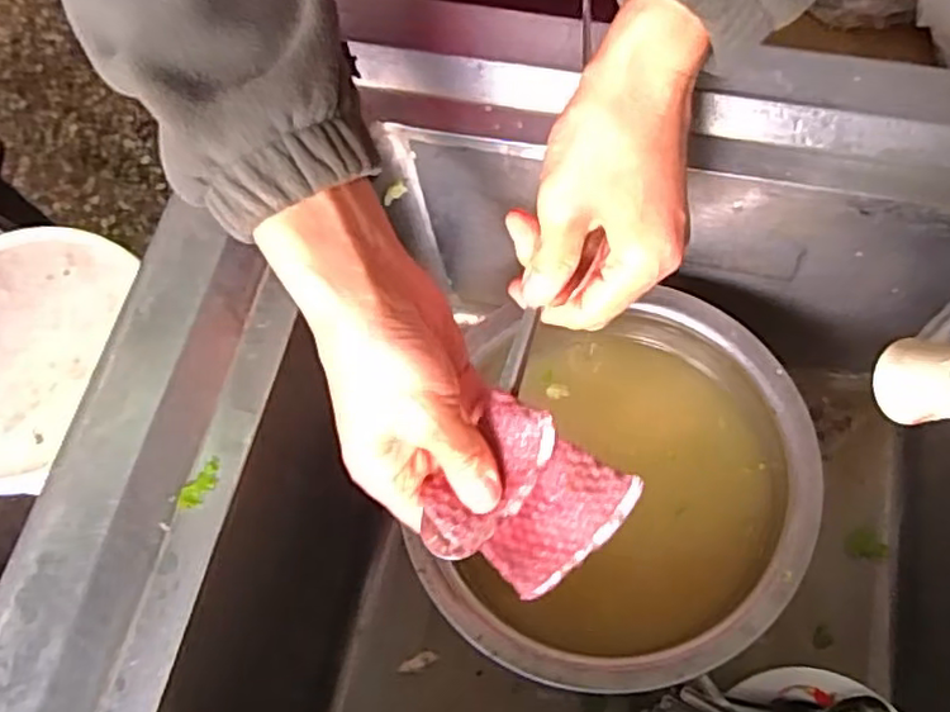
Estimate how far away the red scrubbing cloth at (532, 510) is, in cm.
39.6
